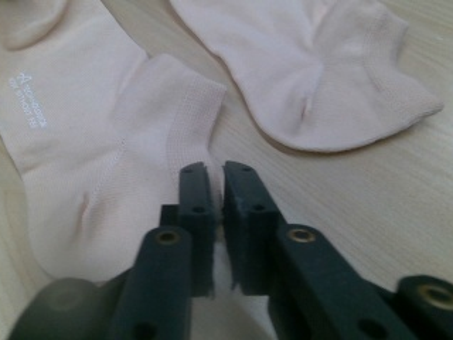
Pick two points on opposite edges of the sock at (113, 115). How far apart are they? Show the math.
Physical span ≈ 9.5 cm
Edge pixels: (7, 150), (214, 82)
Apparent span = √((214 − 7)² + (150 − 82)²) = 218 px
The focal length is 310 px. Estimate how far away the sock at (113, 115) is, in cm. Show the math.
Distance = focal length × physical span / apparent span = 310 × 9.5 / 218 = 13.5 cm
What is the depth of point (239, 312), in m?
0.102
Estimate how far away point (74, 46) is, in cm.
17.6
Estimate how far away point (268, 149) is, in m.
0.132
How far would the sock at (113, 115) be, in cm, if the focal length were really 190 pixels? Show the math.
Distance = focal length × physical span / apparent span = 190 × 9.5 / 218 = 8.3 cm
